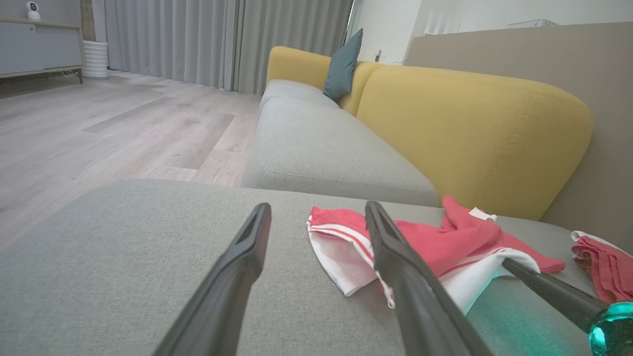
The surface at (89, 197) — depth (inches)?
13 inches

how far away is the surface at (515, 182) from the camera in this shot
I need it in inches.
25 inches

quick q: the surface at (563, 137) under 40 inches from the cam?
yes

